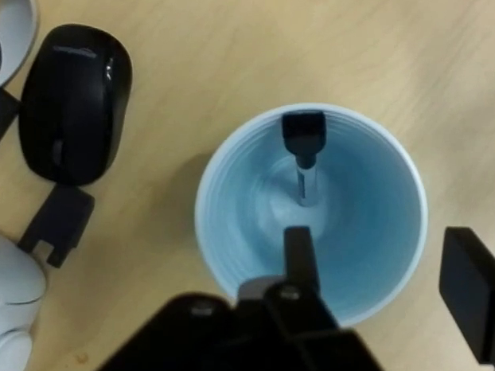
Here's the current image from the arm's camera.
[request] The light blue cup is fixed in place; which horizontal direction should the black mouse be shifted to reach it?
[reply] right
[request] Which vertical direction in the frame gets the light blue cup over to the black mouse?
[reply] up
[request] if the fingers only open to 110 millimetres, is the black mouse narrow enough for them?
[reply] Yes.
